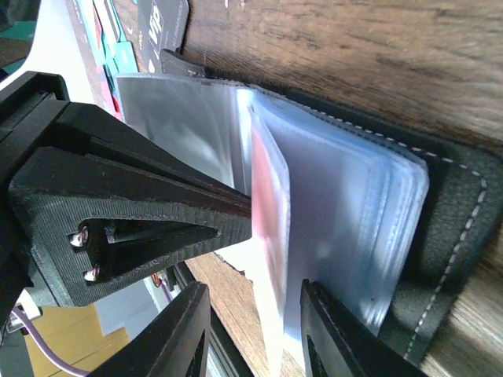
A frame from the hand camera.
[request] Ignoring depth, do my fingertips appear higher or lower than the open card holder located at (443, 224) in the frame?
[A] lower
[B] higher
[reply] A
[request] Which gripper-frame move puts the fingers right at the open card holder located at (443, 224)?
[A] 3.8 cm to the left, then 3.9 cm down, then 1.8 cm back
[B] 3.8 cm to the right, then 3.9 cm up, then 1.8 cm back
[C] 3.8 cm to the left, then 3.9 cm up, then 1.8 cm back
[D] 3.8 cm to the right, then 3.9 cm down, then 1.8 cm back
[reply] B
